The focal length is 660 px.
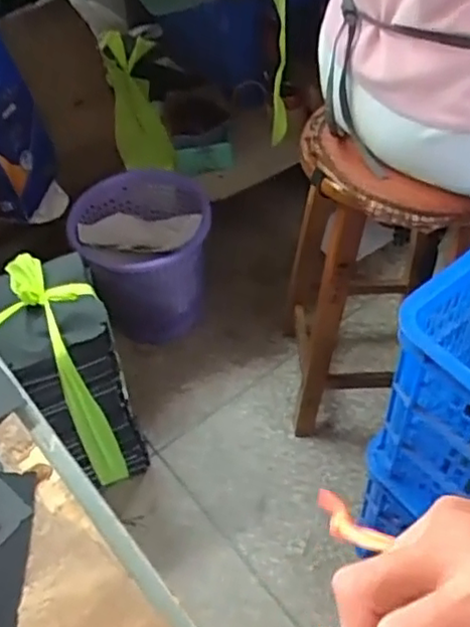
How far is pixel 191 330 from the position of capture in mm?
1468

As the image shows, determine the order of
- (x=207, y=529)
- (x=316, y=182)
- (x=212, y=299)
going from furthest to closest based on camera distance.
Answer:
(x=212, y=299), (x=207, y=529), (x=316, y=182)

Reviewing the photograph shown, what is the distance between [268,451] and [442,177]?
2.247 ft

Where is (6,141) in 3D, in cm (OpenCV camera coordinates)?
(-47.2, -35.6, 135.0)

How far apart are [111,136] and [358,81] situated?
1.18 metres

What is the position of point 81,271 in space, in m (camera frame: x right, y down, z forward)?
(-0.261, -0.072, 1.114)

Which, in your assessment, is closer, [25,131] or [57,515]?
[57,515]

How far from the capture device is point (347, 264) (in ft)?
3.24

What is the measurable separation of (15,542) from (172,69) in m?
1.70

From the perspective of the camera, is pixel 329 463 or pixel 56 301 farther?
pixel 329 463

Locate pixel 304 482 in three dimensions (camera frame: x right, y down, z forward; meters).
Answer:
(0.130, 0.319, 1.264)

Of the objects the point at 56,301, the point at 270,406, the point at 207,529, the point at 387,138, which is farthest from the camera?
the point at 270,406

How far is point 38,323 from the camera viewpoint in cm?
100.0

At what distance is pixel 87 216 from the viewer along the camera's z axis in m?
1.49

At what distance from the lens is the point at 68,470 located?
0.44 meters

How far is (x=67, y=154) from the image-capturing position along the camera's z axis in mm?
1841

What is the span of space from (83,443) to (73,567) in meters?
0.79

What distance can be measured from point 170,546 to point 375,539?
0.97 metres

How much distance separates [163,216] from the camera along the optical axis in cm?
153.1

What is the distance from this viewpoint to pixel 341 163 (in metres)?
0.91

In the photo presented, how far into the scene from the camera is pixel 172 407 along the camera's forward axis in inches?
54.79

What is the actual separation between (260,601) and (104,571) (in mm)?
820

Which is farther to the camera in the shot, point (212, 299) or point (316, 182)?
point (212, 299)
